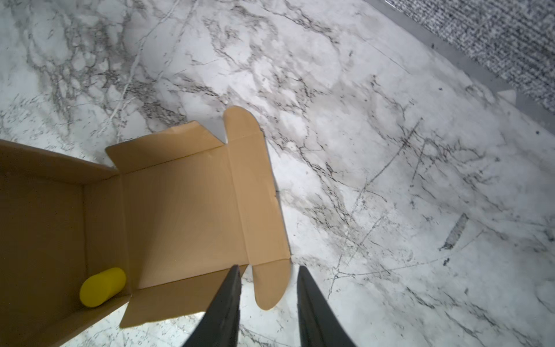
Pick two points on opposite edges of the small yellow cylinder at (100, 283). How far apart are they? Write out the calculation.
True span ≈ 3.2 cm
Edges: (95, 274), (109, 299)
Span in the image = √((109 − 95)² + (299 − 274)²) = 29 px
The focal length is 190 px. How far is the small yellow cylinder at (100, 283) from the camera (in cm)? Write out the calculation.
Depth = focal length × true span ÷ span in the image = 190 × 3.2 ÷ 29 = 21.0 cm
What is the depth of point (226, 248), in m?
0.236
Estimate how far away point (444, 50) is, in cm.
24.2
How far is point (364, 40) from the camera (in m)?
0.253
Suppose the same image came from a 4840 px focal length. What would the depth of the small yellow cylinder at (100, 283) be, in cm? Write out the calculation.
Depth = focal length × true span ÷ span in the image = 4840 × 3.2 ÷ 29 = 534.1 cm
